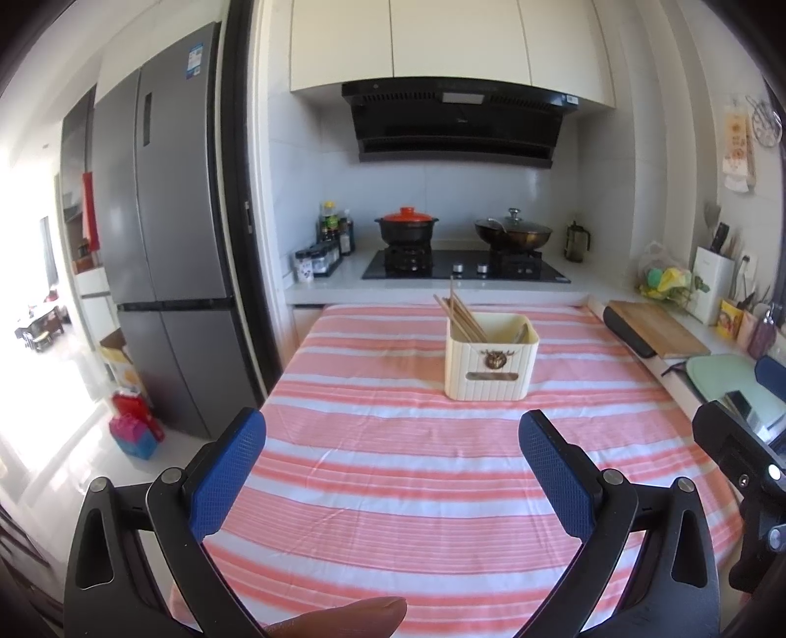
Prompt: Compared with the grey fridge at x=162, y=231, is the red-lidded pot at x=407, y=226 on the right or the left in the picture?
Response: right

Prompt: The grey fridge at x=162, y=231 is where the wok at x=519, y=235 has to end up. Which way does it move, left or right?
Response: left

Prompt: is the red-lidded pot at x=407, y=226 less than 11 centimetres across
Reply YES or NO.
Response: NO

